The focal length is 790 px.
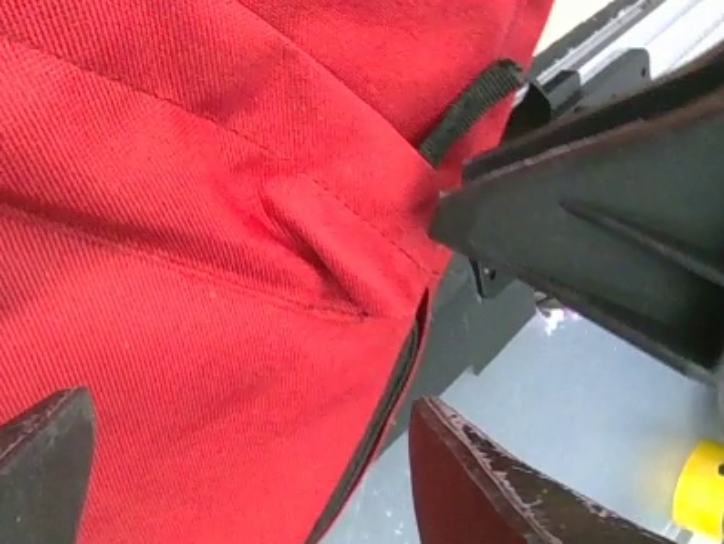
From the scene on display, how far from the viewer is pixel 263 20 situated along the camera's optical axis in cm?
17.4

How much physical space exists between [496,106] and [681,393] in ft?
1.86

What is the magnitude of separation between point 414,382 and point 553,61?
197 mm

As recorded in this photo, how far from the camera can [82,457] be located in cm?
13.4

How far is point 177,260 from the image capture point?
0.19 metres

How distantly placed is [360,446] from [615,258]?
126 millimetres

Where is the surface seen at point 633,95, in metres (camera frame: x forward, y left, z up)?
(0.235, -0.078, 0.051)

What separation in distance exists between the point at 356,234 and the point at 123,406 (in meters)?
0.08

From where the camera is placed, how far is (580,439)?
59.2cm

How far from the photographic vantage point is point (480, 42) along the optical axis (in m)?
0.23

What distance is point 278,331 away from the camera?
23.2cm

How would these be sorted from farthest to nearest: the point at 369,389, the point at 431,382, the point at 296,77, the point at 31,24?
the point at 431,382 → the point at 369,389 → the point at 296,77 → the point at 31,24

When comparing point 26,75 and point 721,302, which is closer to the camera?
point 26,75

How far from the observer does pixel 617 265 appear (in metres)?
0.20

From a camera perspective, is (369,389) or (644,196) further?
(369,389)

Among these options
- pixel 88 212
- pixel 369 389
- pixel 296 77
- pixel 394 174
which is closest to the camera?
pixel 88 212

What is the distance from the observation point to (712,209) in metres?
0.19

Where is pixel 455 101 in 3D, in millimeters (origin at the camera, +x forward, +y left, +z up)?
(232, -26, 49)

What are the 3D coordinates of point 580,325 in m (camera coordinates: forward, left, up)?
(0.549, -0.147, -0.037)

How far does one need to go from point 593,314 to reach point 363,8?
0.10 metres

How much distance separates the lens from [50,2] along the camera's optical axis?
135mm

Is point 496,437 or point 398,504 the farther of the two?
point 496,437

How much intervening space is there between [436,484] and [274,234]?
4.25 inches
